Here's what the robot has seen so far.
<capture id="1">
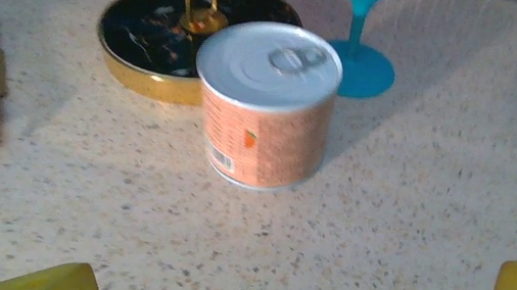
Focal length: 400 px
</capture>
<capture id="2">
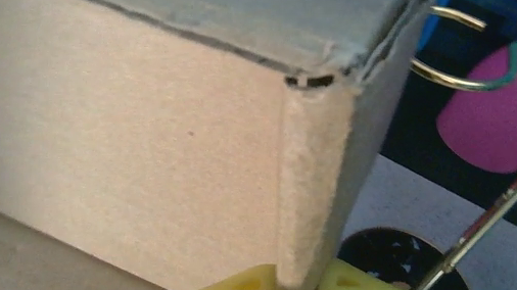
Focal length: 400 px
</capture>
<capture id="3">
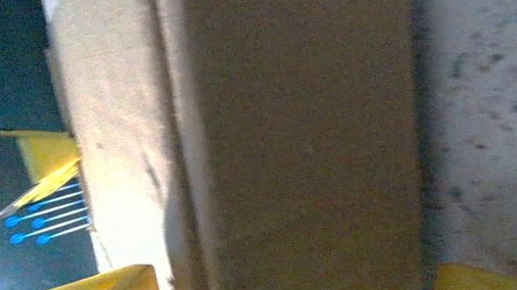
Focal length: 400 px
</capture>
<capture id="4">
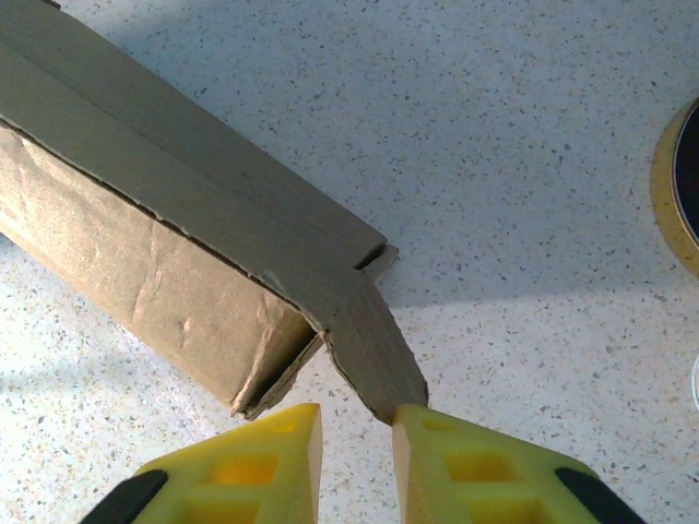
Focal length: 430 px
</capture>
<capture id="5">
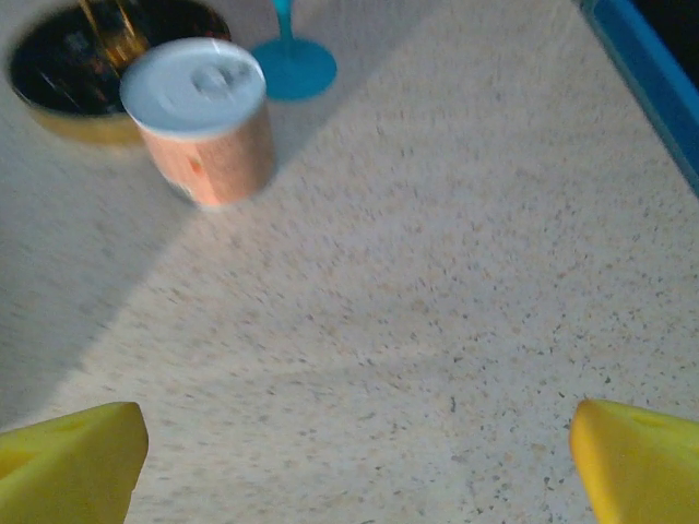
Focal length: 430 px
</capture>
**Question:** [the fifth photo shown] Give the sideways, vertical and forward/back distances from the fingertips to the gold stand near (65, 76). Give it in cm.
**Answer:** Left: 19.7cm; up: 6.1cm; forward: 24.6cm.

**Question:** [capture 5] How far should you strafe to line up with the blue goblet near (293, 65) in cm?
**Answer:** Left: 4.7cm.

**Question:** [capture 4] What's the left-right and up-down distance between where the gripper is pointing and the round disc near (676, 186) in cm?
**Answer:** Right: 18.6cm; up: 0.6cm.

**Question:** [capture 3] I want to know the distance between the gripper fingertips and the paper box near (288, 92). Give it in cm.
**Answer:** 4.7cm.

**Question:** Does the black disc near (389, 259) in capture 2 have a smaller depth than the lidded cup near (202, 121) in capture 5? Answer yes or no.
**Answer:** No.

